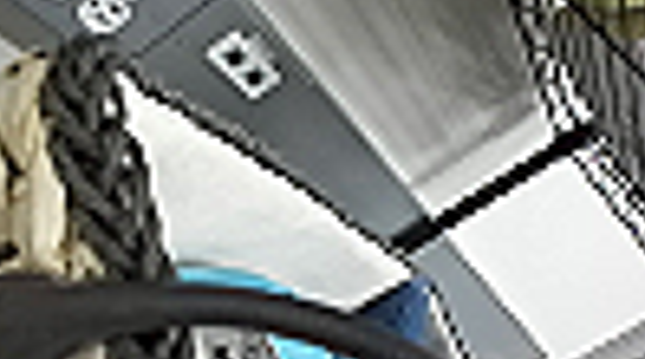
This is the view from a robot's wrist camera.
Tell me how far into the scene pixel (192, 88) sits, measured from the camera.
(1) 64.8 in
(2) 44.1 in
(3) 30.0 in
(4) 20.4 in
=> 4
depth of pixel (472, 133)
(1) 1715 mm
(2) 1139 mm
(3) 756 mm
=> 3
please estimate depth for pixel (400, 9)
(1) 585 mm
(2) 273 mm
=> 1
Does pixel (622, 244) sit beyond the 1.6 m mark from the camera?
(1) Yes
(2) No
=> 2
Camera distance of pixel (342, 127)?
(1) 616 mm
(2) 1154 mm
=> 1
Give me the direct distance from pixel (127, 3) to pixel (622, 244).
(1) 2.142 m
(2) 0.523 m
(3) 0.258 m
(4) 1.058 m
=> 4
